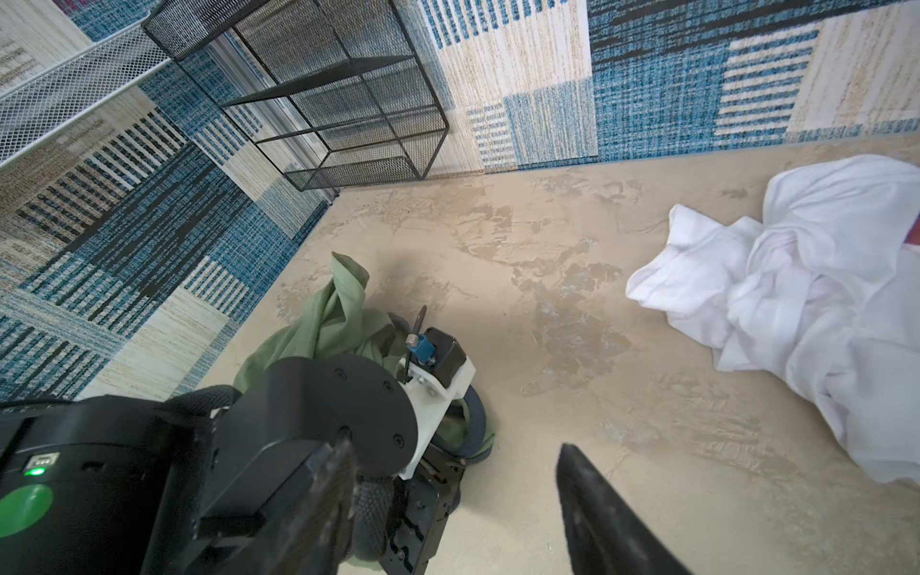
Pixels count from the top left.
Project the fingertip-to-white cloth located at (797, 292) vector onto the approach axis: how long is it?
Answer: 147 mm more.
